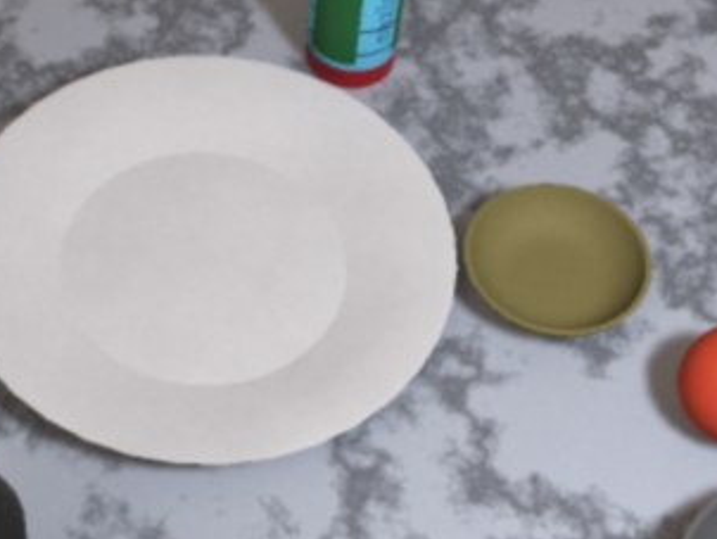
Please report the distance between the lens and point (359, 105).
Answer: 108.8 cm
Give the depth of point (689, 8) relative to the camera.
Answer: 117.6 cm
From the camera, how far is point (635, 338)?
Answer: 104.2 cm
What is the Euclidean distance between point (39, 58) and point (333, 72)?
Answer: 15.7 cm
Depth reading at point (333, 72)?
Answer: 111.3 cm
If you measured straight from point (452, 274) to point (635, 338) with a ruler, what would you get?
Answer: 9.5 cm
